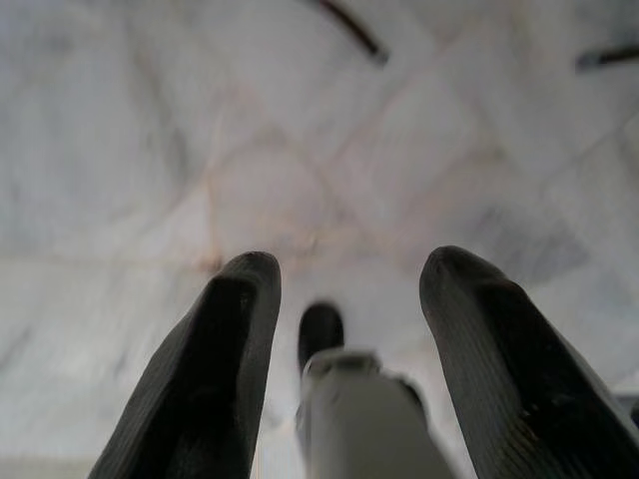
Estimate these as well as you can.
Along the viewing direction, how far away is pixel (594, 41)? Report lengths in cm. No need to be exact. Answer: Depth: 89 cm.
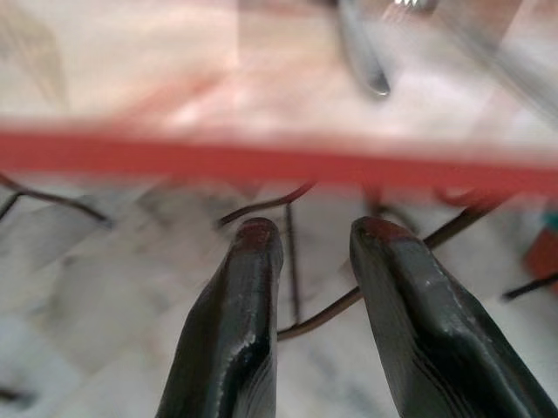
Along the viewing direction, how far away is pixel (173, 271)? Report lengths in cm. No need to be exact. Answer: Depth: 91 cm.
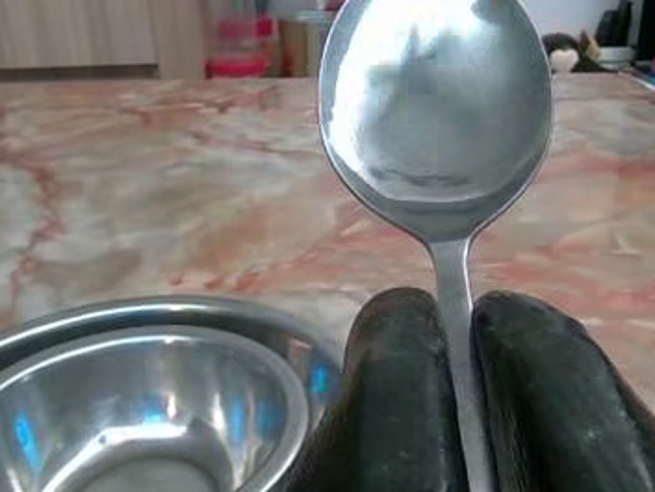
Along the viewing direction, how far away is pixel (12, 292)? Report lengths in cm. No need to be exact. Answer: Depth: 44 cm.
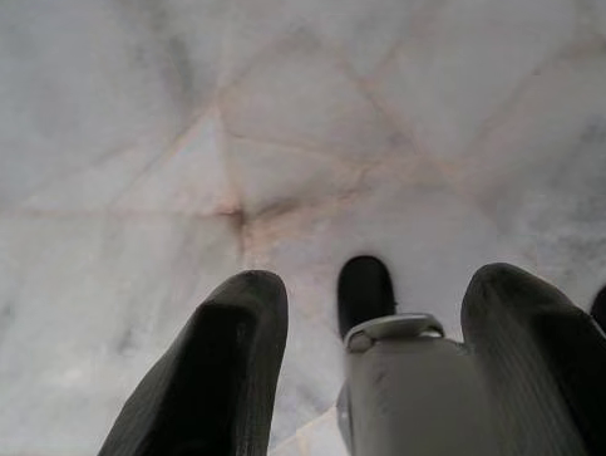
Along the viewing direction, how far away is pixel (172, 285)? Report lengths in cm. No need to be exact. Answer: Depth: 67 cm.
